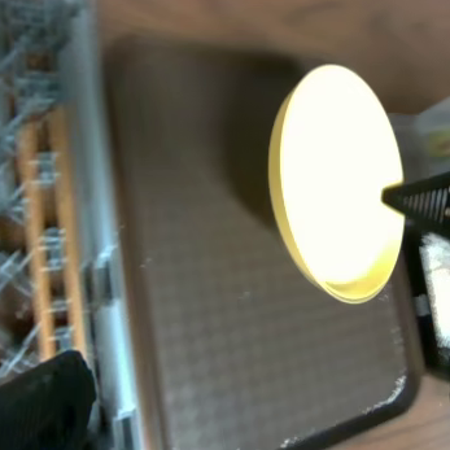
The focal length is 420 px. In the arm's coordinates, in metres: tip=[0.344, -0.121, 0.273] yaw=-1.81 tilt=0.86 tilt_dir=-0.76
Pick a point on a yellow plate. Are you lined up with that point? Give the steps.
Yellow plate: at (333, 151)
Going straight down, the gripper lands at: (111, 350)
Gap right in the picture ≈ 0.162 m
Gap up in the picture ≈ 0.160 m
Picture right, in the arm's axes = (cos(yaw), sin(yaw)) = (cos(-1.81), sin(-1.81)) = (-0.237, -0.972)
Picture up, in the arm's axes = (-sin(yaw), cos(yaw)) = (0.972, -0.237)
Move = gap right × picture right + gap up × picture up = 0.162 × (-0.237, -0.972) + 0.160 × (0.972, -0.237) = (0.117, -0.195) m
Goal = tip + move = (0.344, -0.121) + (0.117, -0.195) = (0.461, -0.316) m
Distance to move = √(0.117² + (-0.195)²) = 0.227 m
Lined up (within 0.02 m)? 0.227 ≥ 0.02, so no
